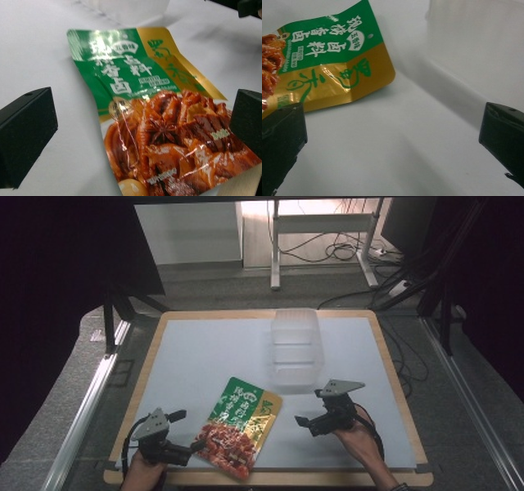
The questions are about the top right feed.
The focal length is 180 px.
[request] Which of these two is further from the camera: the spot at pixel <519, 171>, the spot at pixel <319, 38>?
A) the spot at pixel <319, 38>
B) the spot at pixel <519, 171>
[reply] A
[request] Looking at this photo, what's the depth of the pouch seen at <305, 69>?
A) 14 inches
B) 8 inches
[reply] B
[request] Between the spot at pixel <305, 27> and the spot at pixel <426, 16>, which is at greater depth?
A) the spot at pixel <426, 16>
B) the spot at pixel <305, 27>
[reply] A
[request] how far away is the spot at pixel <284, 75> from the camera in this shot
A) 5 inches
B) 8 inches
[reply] B
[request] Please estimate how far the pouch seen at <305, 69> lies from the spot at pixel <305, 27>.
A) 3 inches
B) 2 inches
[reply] A
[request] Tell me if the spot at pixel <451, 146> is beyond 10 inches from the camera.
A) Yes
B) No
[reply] B
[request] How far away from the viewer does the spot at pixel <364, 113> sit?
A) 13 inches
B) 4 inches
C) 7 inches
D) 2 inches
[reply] C
